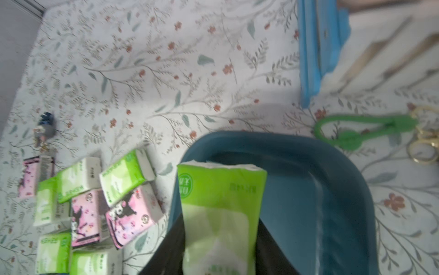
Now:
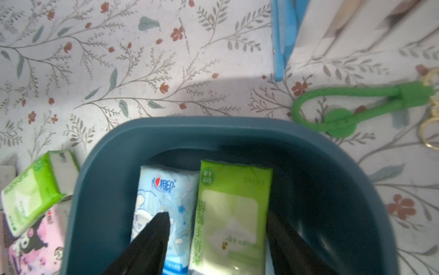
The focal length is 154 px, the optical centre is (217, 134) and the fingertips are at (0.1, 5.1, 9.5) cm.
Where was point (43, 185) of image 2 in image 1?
[133, 171]
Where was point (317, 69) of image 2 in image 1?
[333, 101]
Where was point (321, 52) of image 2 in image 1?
[337, 89]
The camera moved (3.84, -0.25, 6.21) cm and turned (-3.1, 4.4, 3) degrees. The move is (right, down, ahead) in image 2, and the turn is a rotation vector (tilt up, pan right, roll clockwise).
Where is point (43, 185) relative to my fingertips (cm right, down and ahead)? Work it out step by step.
In image 1: (133, 171)
Lens distortion: small
Without the rotation = (133, 171) rotated by (3.1, -4.4, -3) degrees = (120, 169)
Parallax in x = 120 − 43 = 77 px
Pixels from centre = 120 − 217 = -97 px
Depth = (focal length × move right − pixels from centre × move ahead) ÷ parallax = (154 × 3.84 − (-97) × 6.21) ÷ 77 = (591.36 − (-602.37)) ÷ 77 = 1193.73 ÷ 77 = 15.5 cm
Right of the camera ≈ -17.5 cm
Down from the camera ≈ 4.8 cm
Offset = (right, down, depth) − fingertips = (-17.5, 4.8, 15.5) − (0.1, 5.1, 9.5) = (-17.6, -0.3, 6.0) cm
Is that point where the fingertips would close? no
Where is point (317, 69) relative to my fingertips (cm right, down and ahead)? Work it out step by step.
In image 1: (333, 101)
Lens distortion: small, but non-square pixels can throw off triangulation
Depth by eye ≈ 13.4 cm
Right of the camera ≈ 8.7 cm
Down from the camera ≈ -5.3 cm
Offset = (right, down, depth) − fingertips = (8.7, -5.3, 13.4) − (0.1, 5.1, 9.5) = (8.6, -10.4, 3.9) cm
Is that point where the fingertips would close? no
